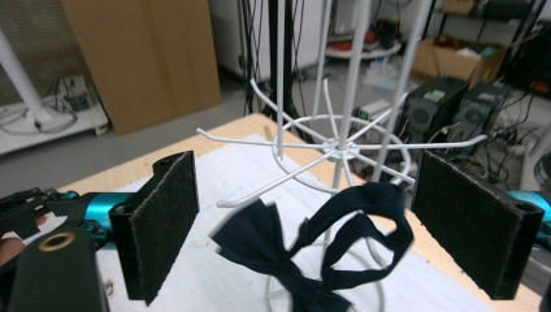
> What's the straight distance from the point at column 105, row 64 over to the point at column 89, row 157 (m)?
0.56
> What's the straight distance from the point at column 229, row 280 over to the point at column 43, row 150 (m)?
1.99
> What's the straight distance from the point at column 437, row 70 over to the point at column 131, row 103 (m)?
2.24
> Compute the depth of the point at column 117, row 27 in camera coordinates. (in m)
1.56
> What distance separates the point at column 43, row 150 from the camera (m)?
1.75
